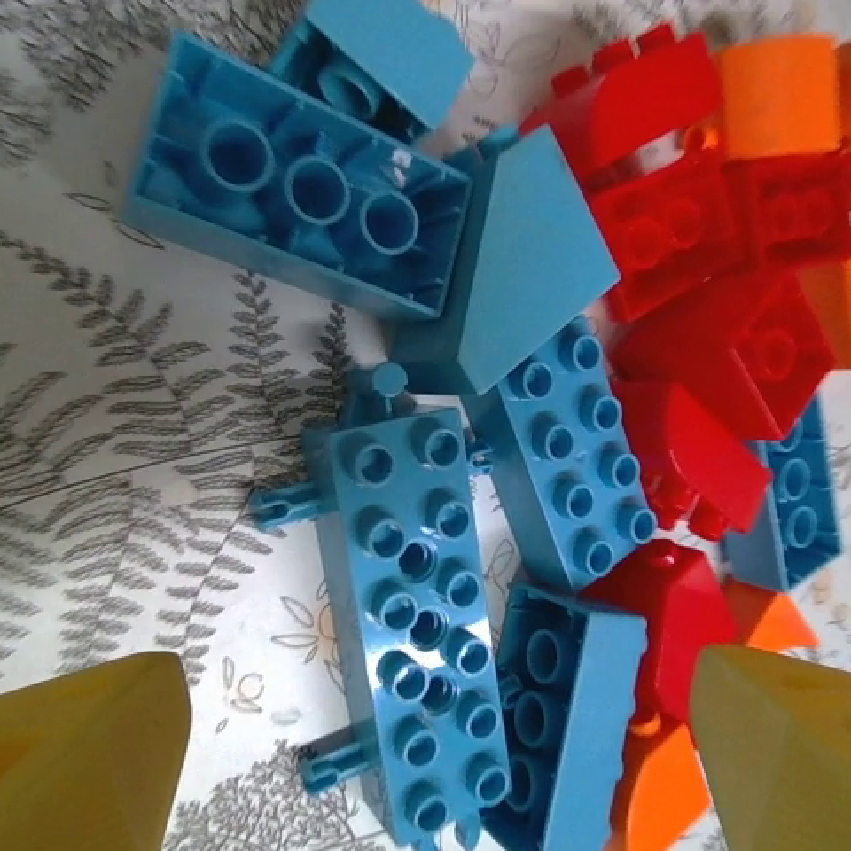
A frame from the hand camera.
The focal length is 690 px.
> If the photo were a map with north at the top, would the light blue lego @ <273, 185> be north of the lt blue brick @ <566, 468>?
Yes.
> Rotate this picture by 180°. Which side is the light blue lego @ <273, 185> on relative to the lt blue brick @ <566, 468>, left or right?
Right.
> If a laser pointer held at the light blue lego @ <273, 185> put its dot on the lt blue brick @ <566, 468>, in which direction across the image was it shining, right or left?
Right.
